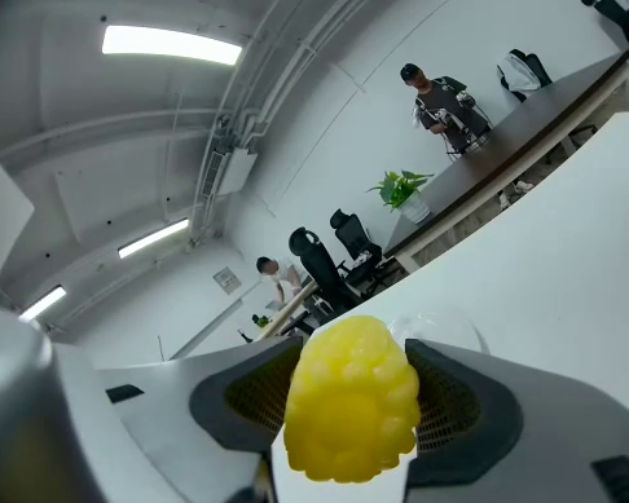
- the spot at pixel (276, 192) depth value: 366.8 centimetres
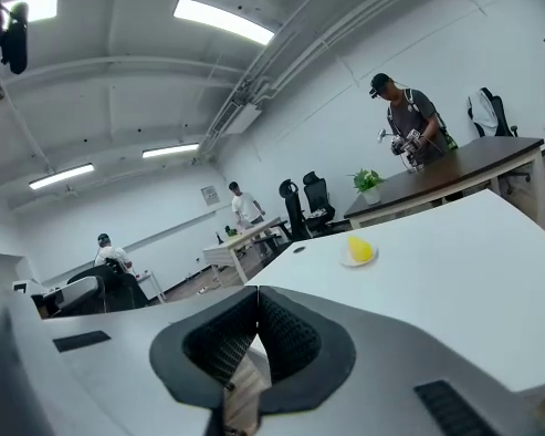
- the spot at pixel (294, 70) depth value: 222.3 centimetres
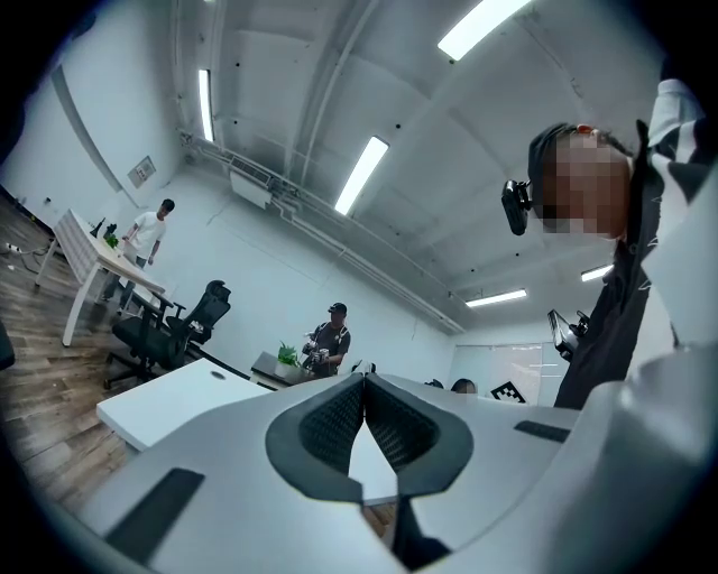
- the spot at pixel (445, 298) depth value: 457.7 centimetres
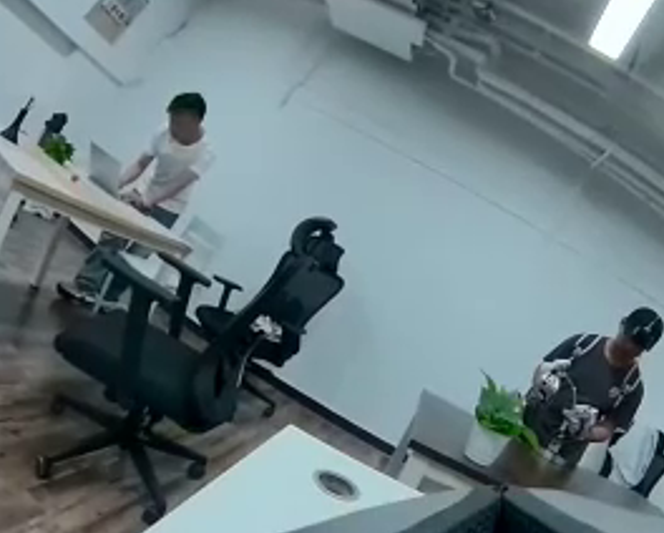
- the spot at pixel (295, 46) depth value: 381.6 centimetres
